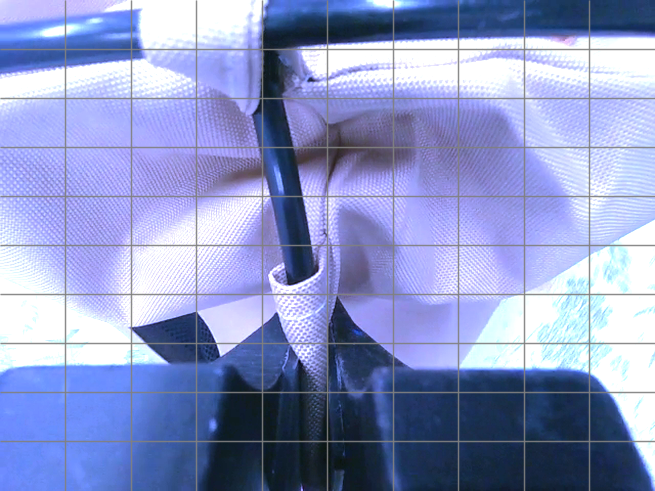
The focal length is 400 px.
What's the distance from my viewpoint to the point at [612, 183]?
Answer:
10.0 centimetres.
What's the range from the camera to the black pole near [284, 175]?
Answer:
7.3 centimetres.
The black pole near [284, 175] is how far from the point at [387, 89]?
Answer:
2.9 centimetres.
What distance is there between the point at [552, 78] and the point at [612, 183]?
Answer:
3.3 centimetres.
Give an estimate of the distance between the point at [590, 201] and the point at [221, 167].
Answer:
9.6 centimetres.
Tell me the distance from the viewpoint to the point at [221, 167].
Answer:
10.6 centimetres.
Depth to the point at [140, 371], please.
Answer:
3.4 centimetres.
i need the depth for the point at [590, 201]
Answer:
10.2 centimetres.
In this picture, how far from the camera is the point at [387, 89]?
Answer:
8.1 centimetres.
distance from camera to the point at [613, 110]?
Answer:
9.1 centimetres.
